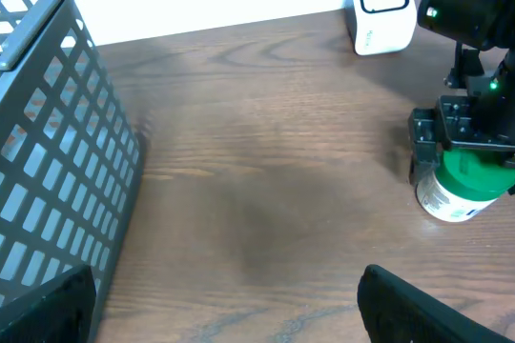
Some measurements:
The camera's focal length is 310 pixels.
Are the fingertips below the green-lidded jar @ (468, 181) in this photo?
yes
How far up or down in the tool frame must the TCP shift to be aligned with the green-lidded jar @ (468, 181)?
down: 6.6 cm
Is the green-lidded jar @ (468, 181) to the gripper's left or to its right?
right
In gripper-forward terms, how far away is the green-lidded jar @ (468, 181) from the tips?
roughly 19.0 cm
